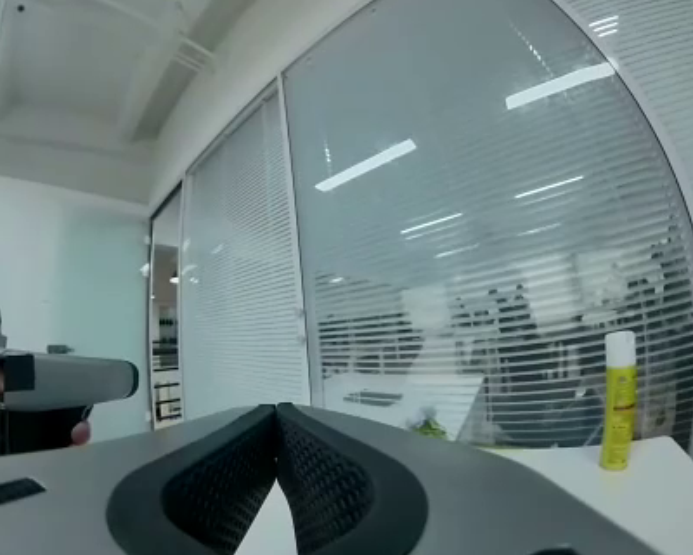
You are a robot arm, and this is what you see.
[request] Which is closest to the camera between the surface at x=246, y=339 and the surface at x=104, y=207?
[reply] surface at x=246, y=339
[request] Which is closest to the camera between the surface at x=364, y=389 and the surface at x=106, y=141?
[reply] surface at x=364, y=389
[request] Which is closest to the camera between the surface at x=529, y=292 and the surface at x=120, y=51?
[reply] surface at x=529, y=292
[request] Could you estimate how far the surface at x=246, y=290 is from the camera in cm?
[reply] 107.7
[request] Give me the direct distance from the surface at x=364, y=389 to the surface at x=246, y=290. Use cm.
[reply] 65.0
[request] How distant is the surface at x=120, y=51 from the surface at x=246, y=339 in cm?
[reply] 262.7
